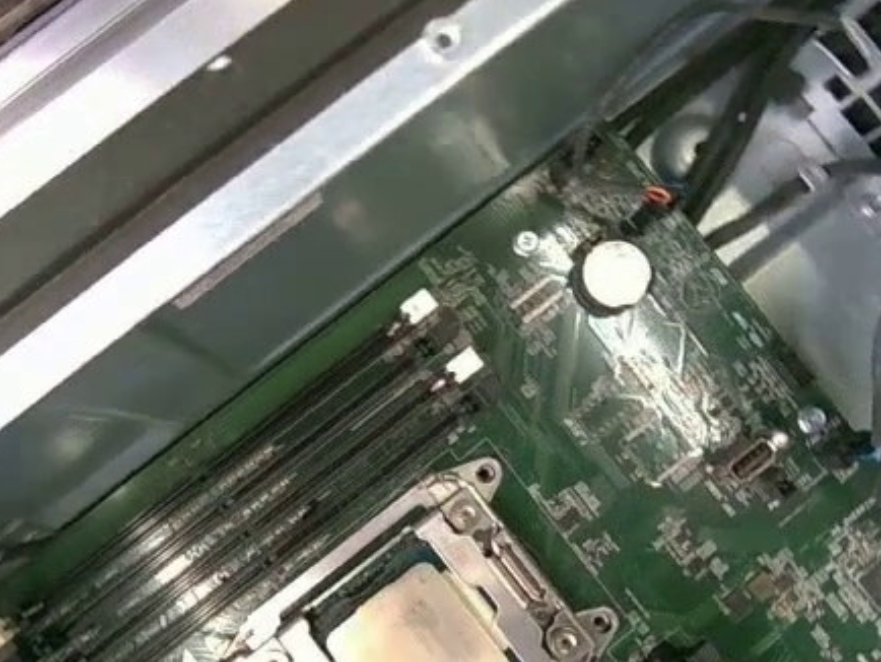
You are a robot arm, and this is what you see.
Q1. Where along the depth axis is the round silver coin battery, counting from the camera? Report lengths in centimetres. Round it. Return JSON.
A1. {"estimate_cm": 24}

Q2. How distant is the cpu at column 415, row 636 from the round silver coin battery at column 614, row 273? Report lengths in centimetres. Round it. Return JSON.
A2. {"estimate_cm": 12}

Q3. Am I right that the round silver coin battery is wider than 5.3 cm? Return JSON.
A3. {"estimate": false}

